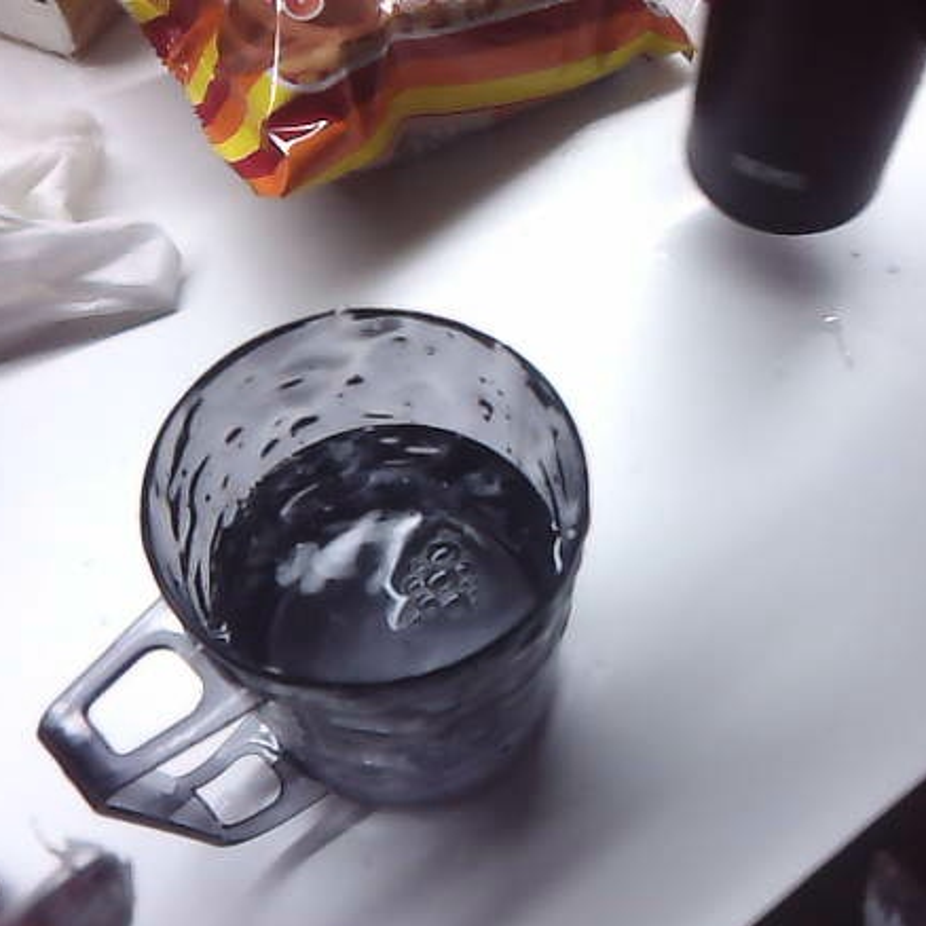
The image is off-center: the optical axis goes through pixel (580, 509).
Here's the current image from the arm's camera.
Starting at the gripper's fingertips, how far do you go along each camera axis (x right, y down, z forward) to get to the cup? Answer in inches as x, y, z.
(-1.6, -1.5, 4.9)

